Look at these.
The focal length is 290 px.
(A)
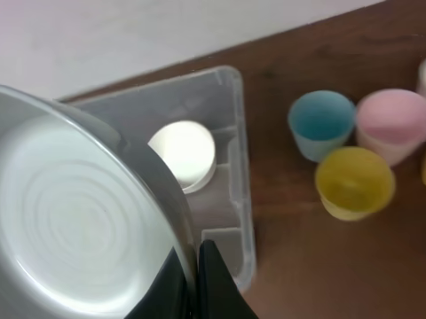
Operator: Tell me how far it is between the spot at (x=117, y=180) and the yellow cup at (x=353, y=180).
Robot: approx. 34 centimetres
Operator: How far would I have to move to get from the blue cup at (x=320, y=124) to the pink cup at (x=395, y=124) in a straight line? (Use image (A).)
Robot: approx. 8 centimetres
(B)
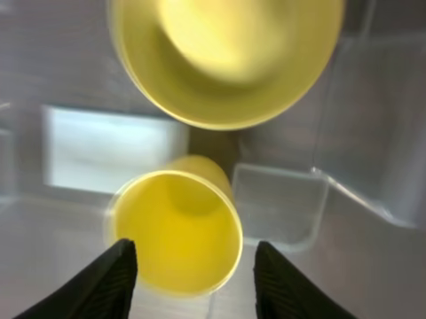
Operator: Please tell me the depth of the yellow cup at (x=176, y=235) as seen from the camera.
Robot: approx. 22 centimetres
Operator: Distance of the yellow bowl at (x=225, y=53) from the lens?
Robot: approx. 20 centimetres
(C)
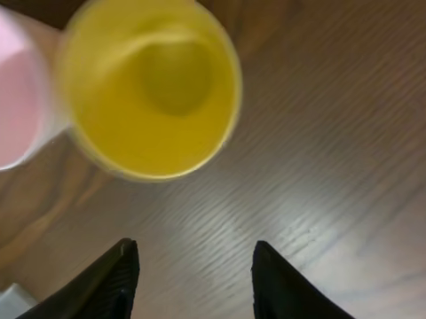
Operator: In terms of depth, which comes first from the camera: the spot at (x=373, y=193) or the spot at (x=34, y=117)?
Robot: the spot at (x=34, y=117)
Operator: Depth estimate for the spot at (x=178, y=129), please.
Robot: approx. 18 centimetres
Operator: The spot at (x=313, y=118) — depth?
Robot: approx. 20 centimetres
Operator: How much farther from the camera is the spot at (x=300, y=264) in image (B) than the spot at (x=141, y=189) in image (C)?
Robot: 4 centimetres
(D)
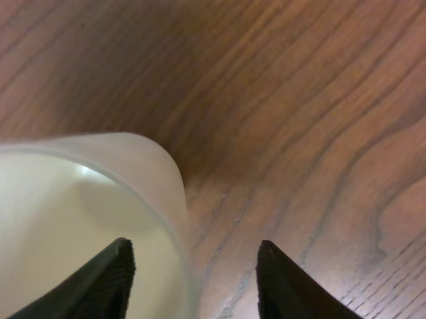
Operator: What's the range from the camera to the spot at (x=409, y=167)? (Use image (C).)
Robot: approx. 21 centimetres
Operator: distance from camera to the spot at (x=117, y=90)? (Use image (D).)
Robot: approx. 15 centimetres
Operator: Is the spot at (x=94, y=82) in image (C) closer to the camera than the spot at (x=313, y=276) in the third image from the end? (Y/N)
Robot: Y
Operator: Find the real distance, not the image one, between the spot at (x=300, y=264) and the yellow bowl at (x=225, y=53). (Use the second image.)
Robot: approx. 19 centimetres
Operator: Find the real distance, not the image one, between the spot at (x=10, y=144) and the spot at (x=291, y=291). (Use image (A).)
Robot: approx. 36 centimetres
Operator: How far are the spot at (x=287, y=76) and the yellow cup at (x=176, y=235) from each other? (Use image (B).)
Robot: approx. 14 centimetres
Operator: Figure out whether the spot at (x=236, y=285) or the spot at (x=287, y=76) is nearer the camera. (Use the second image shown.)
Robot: the spot at (x=287, y=76)
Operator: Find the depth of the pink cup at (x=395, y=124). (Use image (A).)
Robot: approx. 36 centimetres
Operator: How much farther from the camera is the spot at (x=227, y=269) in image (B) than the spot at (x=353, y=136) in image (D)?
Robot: 3 centimetres
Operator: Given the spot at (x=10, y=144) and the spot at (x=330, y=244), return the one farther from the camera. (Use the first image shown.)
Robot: the spot at (x=330, y=244)
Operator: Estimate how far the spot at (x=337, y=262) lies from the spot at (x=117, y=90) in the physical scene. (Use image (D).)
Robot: approx. 14 centimetres
